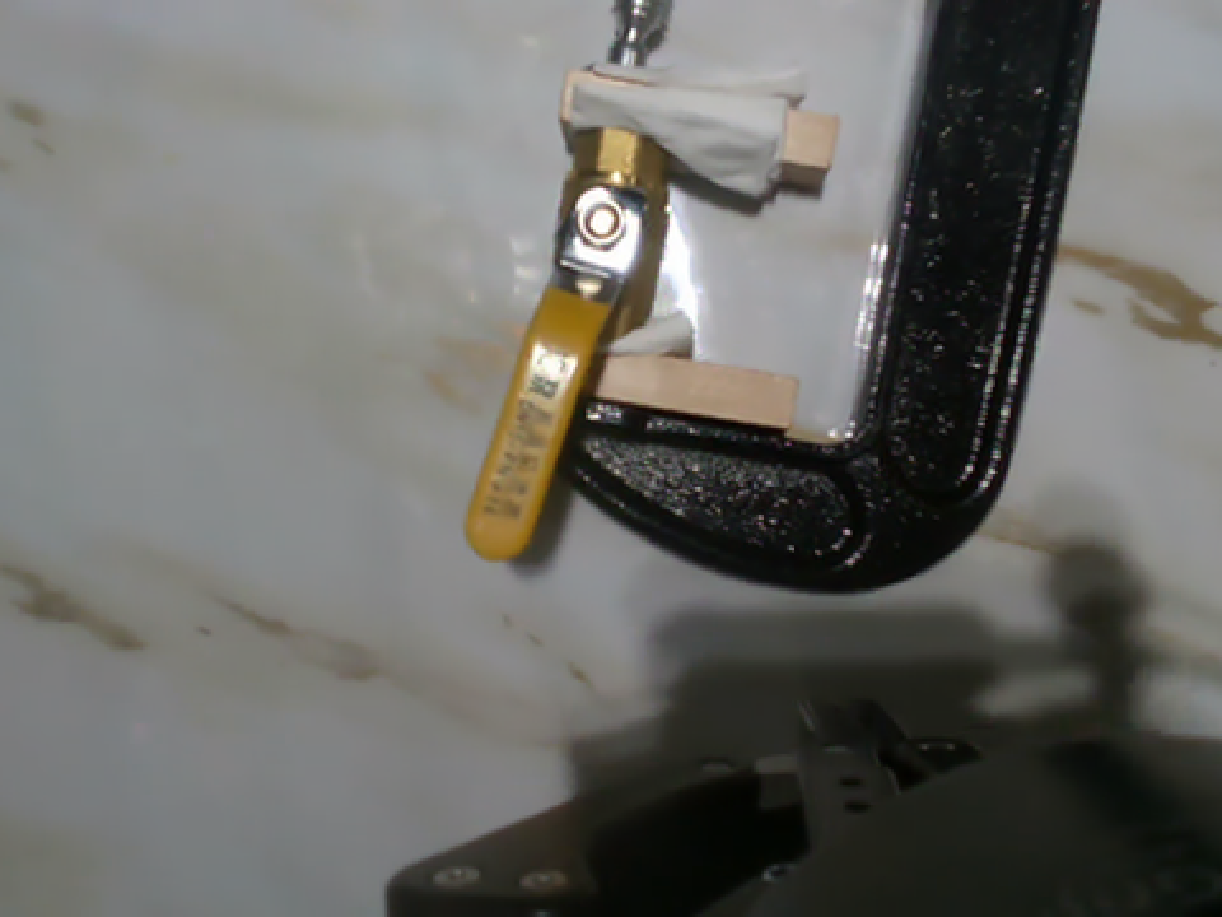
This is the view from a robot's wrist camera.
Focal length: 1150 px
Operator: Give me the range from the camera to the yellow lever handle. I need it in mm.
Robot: Estimated at 276 mm.
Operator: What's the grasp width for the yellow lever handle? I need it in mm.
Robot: Roughly 16 mm.
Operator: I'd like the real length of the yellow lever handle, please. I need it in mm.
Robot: Approximately 69 mm.
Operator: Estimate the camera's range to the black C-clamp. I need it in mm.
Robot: Estimated at 325 mm.
